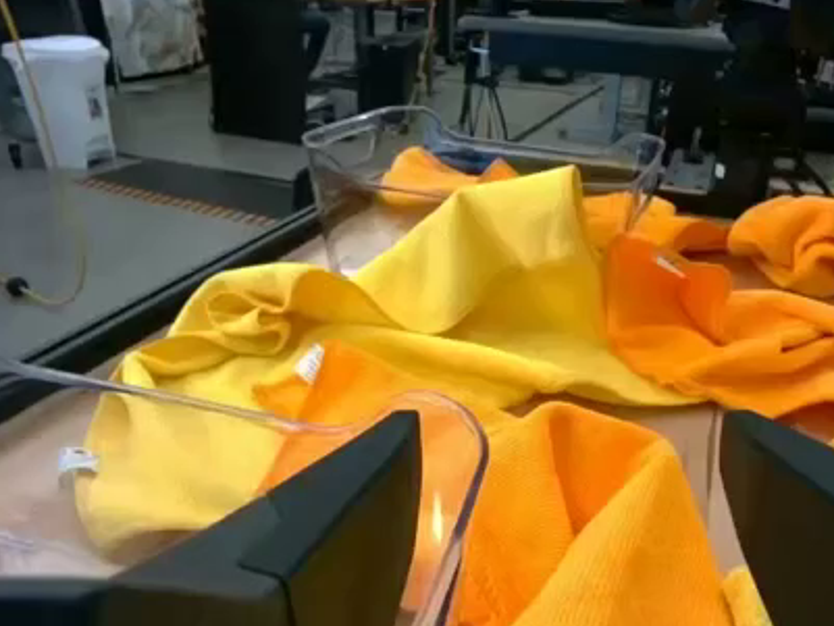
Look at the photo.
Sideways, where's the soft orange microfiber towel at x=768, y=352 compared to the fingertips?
Estimate: 0.141 m to the right.

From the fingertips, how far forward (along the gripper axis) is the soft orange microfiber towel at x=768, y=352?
Something like 0.274 m.

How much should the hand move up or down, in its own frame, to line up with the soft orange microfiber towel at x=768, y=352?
Move the gripper 0.099 m down.

